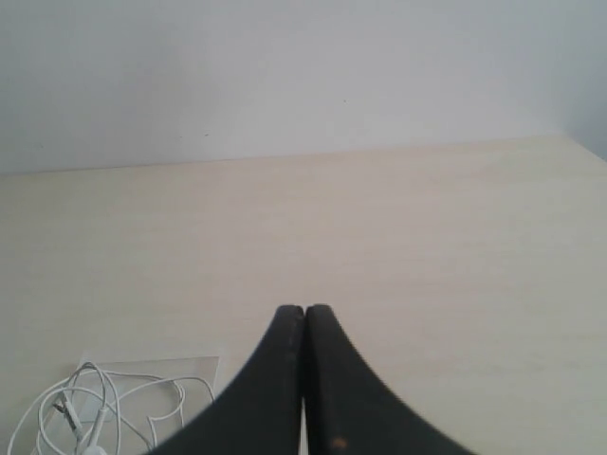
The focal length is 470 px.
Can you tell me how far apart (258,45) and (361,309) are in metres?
0.393

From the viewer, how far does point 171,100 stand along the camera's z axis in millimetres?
666

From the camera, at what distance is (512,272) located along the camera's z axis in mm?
434

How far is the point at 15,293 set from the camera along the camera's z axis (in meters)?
0.460

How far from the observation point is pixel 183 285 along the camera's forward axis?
44.9 cm

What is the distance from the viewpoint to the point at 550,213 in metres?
0.517

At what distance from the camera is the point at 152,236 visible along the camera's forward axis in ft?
1.753

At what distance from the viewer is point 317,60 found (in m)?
0.638

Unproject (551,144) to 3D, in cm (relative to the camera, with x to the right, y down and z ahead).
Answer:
(35.9, -9.4, 67.9)

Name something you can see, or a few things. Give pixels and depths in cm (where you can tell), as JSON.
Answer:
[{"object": "case", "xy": [204, 365], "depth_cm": 36.0}, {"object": "cable", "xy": [98, 421]}]

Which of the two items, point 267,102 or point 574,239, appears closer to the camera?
point 574,239

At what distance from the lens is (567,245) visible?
46.5 cm

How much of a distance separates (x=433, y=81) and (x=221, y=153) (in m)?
0.325

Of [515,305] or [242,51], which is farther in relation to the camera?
[242,51]

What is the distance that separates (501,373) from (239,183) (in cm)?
40.8

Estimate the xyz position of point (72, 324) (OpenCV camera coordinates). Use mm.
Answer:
(-201, 101, 414)

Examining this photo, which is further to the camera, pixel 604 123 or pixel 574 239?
pixel 604 123

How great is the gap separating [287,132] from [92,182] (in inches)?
11.41
